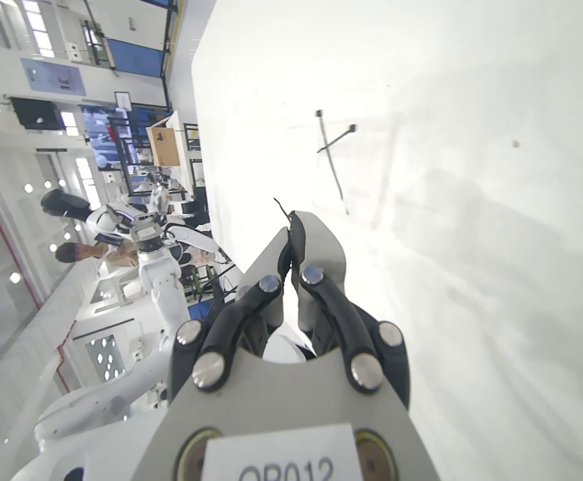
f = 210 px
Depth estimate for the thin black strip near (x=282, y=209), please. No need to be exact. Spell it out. Thirty-four centimetres.
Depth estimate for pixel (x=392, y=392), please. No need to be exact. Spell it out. Five centimetres.
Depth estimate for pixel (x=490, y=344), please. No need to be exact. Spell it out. Thirteen centimetres.
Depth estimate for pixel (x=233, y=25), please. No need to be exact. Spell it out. Thirty-three centimetres.
